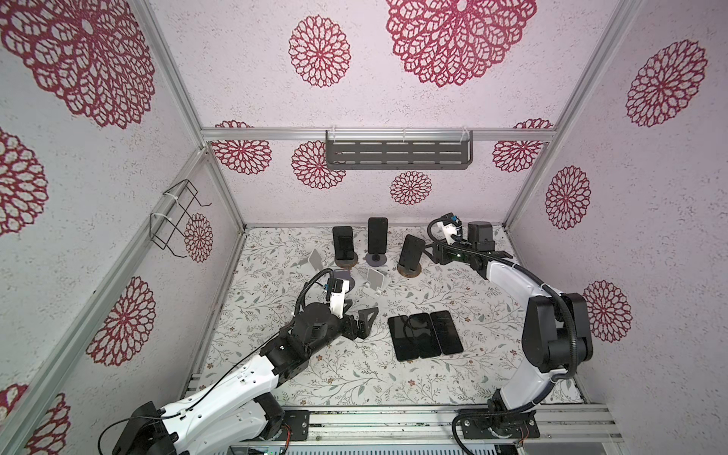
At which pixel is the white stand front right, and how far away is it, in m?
(374, 285), 0.991 m
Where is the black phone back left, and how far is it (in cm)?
(344, 243), 115.5 cm
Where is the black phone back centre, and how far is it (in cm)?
(378, 230), 102.1 cm
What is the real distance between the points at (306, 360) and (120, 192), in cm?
57.8
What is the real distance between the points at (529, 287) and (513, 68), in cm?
65.9
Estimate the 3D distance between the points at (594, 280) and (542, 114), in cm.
54.8
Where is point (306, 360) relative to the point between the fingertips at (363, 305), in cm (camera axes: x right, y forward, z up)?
-11.7, -18.1, -7.8
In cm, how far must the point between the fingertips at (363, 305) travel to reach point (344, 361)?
23.1
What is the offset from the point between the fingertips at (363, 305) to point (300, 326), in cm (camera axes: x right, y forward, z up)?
-12.4, -20.4, -0.2
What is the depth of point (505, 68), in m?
0.815
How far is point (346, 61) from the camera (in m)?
0.799
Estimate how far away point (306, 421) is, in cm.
75.7
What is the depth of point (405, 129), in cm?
94.2
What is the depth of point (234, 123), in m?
0.935
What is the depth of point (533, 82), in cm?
84.6
